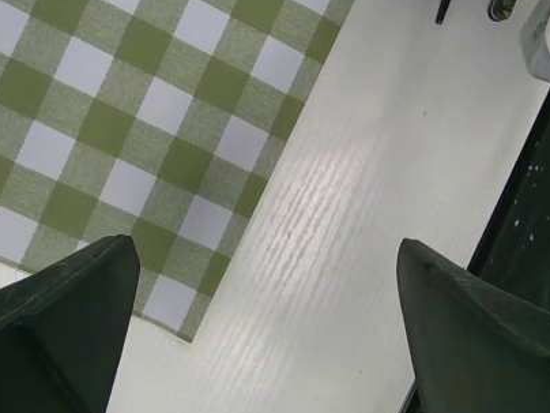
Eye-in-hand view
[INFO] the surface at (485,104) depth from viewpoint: 0.331 m
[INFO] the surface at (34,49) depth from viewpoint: 0.283 m
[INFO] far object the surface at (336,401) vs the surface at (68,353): The surface at (336,401)
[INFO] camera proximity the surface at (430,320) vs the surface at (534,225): The surface at (430,320)
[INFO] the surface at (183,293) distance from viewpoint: 0.312 m
